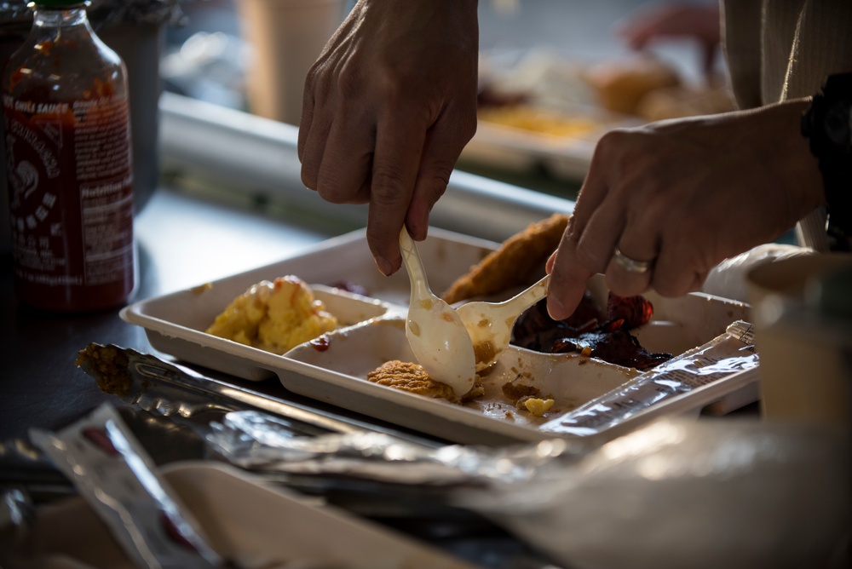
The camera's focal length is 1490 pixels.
| the scrambled egg at column 273, row 317 len | 6.4 centimetres |
| camera range to the white foam tray at column 389, row 339 | 73.3 centimetres |
| front-most of the foil packet at column 665, row 383, the scrambled egg at column 273, row 317 | The foil packet |
